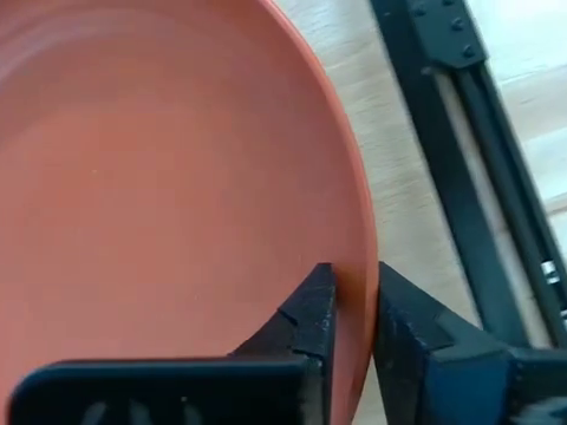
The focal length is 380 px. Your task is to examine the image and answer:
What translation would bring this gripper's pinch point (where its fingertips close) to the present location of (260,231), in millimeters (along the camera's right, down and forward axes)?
(-27, -12, 20)

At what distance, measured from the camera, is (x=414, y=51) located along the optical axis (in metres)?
0.107

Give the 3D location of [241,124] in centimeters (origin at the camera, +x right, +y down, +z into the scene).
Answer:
(-1.4, -3.0, 13.0)

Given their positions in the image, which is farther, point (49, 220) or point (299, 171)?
point (49, 220)

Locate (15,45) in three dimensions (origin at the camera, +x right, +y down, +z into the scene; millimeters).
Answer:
(-104, -65, 157)

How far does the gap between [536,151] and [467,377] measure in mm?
268

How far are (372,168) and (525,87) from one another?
201 millimetres

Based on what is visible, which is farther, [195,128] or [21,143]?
[21,143]

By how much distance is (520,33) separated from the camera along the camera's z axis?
264 mm

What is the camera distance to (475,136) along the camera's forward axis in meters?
0.265

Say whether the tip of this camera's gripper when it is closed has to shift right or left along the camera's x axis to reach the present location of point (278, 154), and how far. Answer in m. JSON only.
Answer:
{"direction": "left", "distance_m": 0.021}

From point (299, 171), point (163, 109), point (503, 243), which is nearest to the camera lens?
point (299, 171)

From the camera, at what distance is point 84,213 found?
15.2cm

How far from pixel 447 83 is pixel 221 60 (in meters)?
0.203

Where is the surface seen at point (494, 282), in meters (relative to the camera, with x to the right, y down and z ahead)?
(0.057, 0.019, 0.098)

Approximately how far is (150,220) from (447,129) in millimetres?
106

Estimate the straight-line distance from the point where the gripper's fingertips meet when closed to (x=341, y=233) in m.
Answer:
0.013

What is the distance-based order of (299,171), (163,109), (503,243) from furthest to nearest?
(503,243) > (163,109) > (299,171)

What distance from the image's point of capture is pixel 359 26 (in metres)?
0.141

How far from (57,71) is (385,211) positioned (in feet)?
0.447

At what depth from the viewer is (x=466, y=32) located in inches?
10.13

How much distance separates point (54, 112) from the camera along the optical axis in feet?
0.506

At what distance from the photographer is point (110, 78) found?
0.147m

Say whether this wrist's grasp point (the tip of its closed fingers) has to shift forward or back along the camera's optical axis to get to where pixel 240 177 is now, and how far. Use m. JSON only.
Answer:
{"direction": "forward", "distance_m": 0.024}

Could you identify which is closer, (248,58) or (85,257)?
(248,58)

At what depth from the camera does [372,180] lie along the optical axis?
0.137 meters

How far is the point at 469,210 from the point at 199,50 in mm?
102
